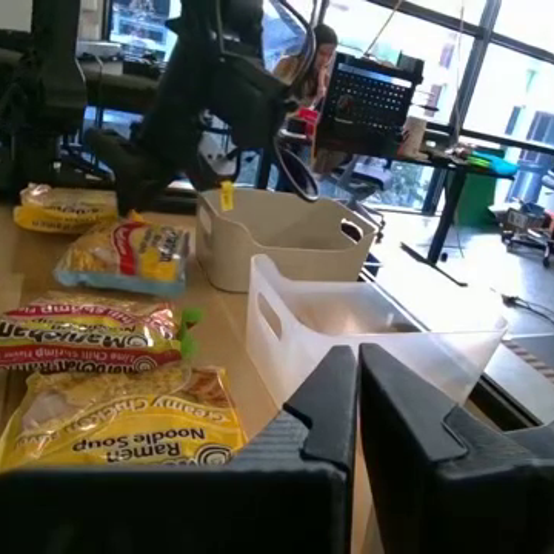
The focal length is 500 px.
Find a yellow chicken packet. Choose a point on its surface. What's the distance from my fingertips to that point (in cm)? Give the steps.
Where the fingertips would meet: pixel (361, 365), depth ≈ 10.9 cm
Yellow chicken packet: pixel (153, 416), depth ≈ 29.3 cm
Ahead = object depth − fingertip depth = 29.3 − 10.9 = 18.4 cm
Right of the fingertips ≈ -10.4 cm
Down from the fingertips ≈ 6.2 cm
Distance = √(ahead² + right² + down²) = √(18.4² + (-10.4)² + 6.2²) = 22.0 cm
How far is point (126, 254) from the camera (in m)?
0.483
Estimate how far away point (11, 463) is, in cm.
25.1
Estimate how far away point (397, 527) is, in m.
0.075
